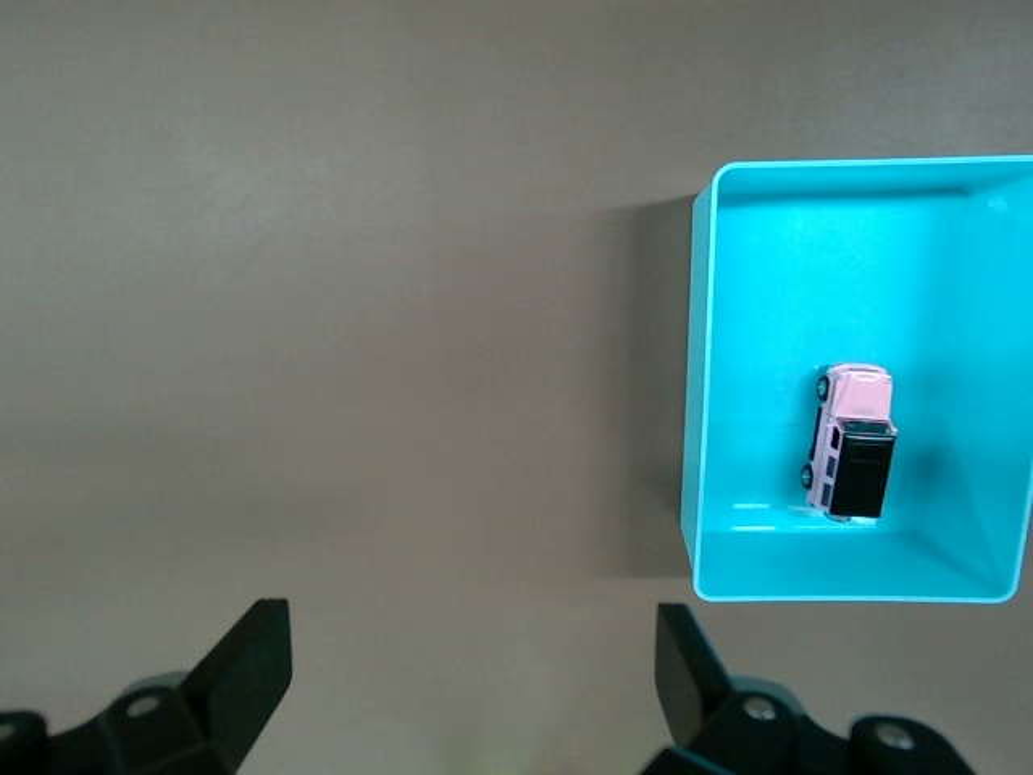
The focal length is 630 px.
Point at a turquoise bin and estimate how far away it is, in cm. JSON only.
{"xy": [888, 262], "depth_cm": 51.5}
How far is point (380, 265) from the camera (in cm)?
53.8
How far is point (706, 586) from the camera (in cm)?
47.9
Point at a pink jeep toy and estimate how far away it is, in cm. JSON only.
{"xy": [844, 477], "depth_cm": 50.2}
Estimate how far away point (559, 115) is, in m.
0.507
